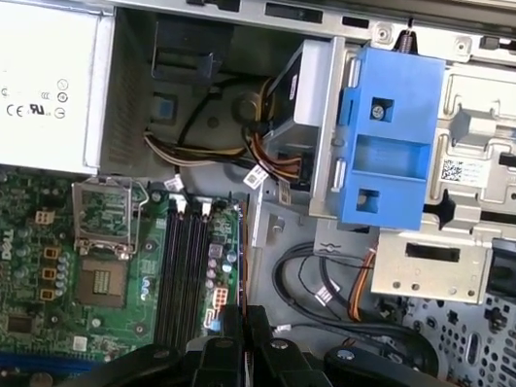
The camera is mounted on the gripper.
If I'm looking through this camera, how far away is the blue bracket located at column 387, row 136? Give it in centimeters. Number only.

17.9

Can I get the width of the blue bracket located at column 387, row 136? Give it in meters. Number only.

0.045

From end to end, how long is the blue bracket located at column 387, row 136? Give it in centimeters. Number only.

8.1

